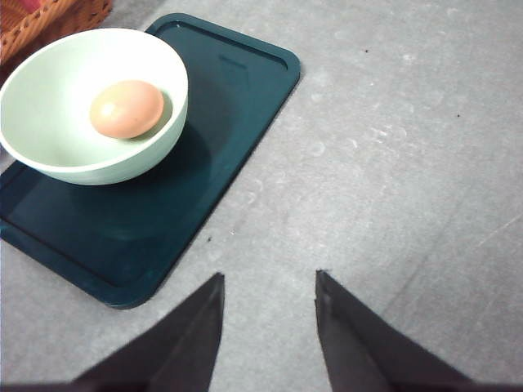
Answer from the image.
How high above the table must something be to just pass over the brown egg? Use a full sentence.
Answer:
Measured up from the table, the highest point of the brown egg is at 0.045 m.
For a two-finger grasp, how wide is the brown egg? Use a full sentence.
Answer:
Side to side, the width of the brown egg is about 0.058 m.
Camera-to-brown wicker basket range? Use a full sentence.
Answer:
The range from the camera to the brown wicker basket is 0.278 m.
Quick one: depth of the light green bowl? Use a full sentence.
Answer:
From the viewpoint of this photo, the light green bowl is 0.278 m away.
